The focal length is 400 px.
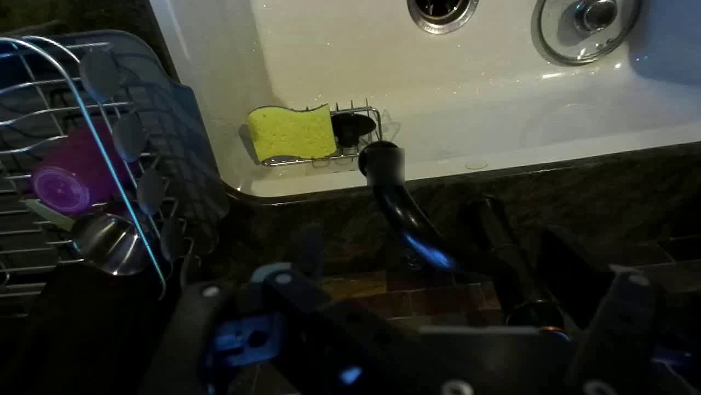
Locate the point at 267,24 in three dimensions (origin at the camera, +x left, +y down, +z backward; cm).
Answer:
(13.7, -27.9, -64.5)

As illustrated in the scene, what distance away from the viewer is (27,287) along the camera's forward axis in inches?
22.28

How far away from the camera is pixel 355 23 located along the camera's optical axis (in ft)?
2.131

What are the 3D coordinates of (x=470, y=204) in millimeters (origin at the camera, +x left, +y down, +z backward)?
(-166, 8, -565)

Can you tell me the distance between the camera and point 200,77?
0.503 meters

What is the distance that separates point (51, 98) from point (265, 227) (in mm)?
294

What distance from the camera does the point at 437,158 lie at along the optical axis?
602 mm

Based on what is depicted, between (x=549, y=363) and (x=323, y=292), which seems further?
(x=323, y=292)

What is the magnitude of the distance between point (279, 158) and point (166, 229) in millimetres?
194

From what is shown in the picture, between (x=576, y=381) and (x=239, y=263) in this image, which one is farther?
(x=239, y=263)

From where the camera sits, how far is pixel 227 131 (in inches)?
21.95

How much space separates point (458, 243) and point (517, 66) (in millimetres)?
329

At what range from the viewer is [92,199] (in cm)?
40.2

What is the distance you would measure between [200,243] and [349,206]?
0.216 metres

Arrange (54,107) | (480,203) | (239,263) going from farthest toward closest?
(239,263) → (480,203) → (54,107)

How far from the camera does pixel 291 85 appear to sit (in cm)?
69.5

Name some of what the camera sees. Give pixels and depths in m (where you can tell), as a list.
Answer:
- purple cup (72,175): 0.386 m
- pale green strip (51,215)

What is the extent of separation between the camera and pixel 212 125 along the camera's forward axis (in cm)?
51.1
